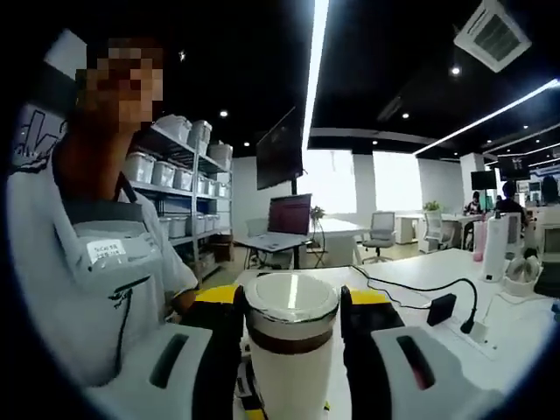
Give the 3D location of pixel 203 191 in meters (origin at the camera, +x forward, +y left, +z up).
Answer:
(2.359, 1.186, 0.184)

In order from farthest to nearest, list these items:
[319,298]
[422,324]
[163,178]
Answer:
[163,178] > [422,324] > [319,298]

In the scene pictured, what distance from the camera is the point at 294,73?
216.3 centimetres

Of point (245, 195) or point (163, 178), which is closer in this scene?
point (163, 178)

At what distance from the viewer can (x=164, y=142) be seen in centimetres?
154.4

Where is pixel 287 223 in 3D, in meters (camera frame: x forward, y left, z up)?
(1.038, 0.011, -0.107)

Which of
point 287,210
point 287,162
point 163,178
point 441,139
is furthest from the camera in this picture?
point 441,139

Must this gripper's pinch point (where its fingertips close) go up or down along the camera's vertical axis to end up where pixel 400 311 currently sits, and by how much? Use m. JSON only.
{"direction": "down", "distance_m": 0.216}

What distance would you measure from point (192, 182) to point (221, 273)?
1.315 m

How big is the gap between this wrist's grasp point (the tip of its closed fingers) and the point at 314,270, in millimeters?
693

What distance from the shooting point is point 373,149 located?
4.580m

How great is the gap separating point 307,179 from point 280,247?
385.9cm

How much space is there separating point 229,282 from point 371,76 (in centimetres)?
351.2

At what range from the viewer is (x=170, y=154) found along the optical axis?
6.175ft

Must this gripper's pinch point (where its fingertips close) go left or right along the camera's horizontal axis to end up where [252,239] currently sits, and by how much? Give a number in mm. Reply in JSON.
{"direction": "left", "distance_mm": 219}

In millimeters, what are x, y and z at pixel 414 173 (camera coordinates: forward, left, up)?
(4385, -3574, 883)

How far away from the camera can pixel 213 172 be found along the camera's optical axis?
3.072 m

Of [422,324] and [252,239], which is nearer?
[422,324]

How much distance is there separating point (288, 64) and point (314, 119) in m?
1.717

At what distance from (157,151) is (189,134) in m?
0.507

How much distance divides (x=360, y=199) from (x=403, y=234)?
1.408m

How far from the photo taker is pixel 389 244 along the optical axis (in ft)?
8.417

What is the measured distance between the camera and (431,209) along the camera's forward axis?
2.948m

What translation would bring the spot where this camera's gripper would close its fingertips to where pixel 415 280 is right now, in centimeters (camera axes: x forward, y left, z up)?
(38.1, -43.7, -21.6)

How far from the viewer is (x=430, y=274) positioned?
1.715 ft

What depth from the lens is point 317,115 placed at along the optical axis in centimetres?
349.1

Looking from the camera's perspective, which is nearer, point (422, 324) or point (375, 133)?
point (422, 324)
